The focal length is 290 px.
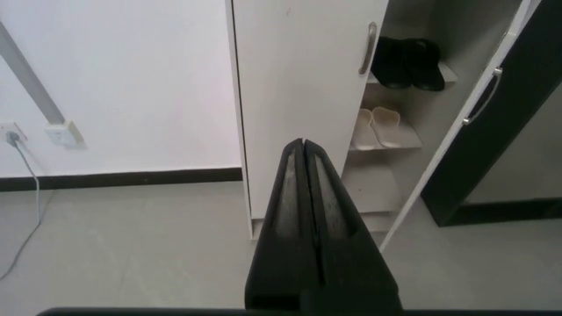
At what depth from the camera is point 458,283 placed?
83.3cm

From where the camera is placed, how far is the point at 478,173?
2.507 ft

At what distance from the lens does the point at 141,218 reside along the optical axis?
0.947 meters

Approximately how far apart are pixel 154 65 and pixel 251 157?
36.6cm

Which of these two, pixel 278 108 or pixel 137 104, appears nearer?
pixel 278 108

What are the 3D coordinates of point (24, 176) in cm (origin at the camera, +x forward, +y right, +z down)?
(97.0, -85.8, 5.4)

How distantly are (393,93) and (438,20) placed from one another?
0.220 m

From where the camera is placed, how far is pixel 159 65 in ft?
2.402

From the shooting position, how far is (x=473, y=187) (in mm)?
788

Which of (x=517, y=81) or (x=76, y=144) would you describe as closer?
(x=517, y=81)

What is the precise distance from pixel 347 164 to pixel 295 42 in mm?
582

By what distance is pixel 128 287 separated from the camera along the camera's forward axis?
802 mm

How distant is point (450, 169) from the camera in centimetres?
87.2

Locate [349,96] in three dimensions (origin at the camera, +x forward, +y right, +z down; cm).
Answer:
(53.5, 12.9, -12.0)

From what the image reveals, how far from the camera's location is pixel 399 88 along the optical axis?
0.573 meters

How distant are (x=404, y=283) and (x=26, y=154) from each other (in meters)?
1.210

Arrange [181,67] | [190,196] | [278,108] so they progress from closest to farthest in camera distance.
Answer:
1. [278,108]
2. [181,67]
3. [190,196]

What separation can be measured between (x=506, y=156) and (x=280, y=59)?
0.632 metres

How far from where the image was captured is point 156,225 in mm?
931

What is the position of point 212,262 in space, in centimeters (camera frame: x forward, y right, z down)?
(85.6, -19.8, 29.9)

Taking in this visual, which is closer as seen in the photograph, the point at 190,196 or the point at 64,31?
the point at 64,31

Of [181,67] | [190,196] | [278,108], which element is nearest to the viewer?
[278,108]

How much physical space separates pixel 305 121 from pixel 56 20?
602 mm
